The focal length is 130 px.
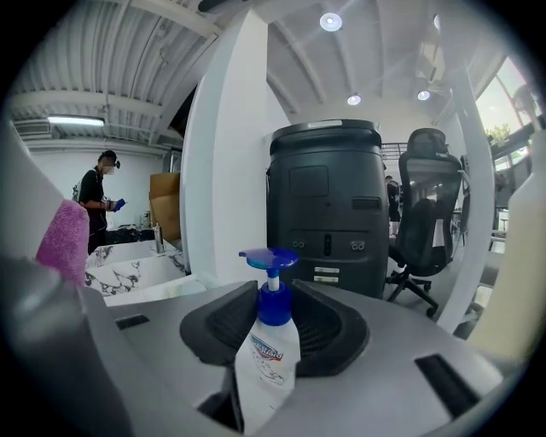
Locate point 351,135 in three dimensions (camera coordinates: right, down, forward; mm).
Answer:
(297, -314, 398)

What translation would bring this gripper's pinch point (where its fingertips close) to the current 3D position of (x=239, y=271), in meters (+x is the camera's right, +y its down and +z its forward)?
(-0.107, 0.125, 0.293)

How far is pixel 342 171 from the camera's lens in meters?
0.440

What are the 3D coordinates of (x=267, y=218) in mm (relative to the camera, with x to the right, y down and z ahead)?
(-30, 5, 593)

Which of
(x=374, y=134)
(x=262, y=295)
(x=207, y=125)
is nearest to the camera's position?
(x=262, y=295)

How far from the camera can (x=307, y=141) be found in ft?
1.526

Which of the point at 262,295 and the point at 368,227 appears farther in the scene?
the point at 368,227

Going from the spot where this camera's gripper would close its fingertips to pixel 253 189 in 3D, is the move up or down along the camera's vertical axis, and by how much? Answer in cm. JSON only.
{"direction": "up", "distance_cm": 15.7}

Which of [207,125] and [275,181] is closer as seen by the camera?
[207,125]

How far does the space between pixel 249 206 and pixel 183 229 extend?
3.308ft

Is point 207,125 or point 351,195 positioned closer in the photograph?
point 207,125

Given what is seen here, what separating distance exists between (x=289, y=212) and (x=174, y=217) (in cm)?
126.9

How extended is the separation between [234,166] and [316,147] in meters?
0.330

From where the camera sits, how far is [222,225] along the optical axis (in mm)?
347

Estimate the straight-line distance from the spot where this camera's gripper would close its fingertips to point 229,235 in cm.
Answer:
29.3

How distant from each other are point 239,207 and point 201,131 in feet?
0.973

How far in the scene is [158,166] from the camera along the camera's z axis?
269.2cm

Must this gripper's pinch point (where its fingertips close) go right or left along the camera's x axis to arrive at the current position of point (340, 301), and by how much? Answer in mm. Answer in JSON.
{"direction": "right", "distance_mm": 47}

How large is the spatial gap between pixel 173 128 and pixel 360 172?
321.5 cm

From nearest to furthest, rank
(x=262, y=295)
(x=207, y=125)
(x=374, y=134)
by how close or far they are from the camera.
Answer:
(x=262, y=295) → (x=207, y=125) → (x=374, y=134)

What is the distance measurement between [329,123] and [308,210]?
34.0cm

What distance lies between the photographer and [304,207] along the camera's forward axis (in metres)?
0.500

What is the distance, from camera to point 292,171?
1.684 ft

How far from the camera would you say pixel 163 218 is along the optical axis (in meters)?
1.068

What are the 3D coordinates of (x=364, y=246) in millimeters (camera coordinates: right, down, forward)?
(344, 108, 425)

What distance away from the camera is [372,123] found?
349 millimetres

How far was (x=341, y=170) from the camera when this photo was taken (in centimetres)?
44.1
